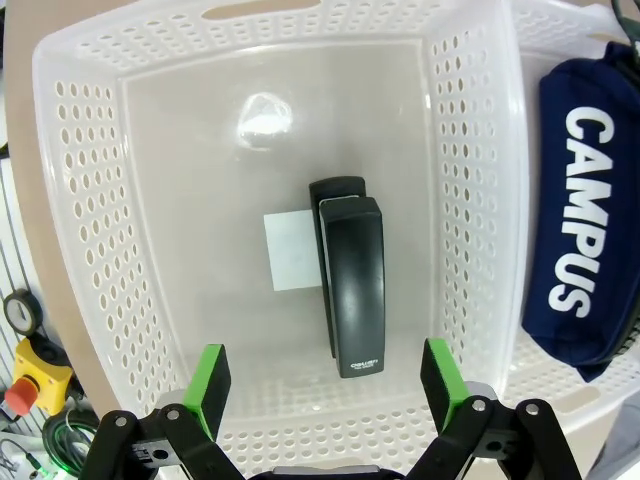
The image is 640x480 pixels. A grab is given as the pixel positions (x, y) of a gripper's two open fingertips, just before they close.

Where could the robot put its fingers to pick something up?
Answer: [[307, 292], [392, 278]]

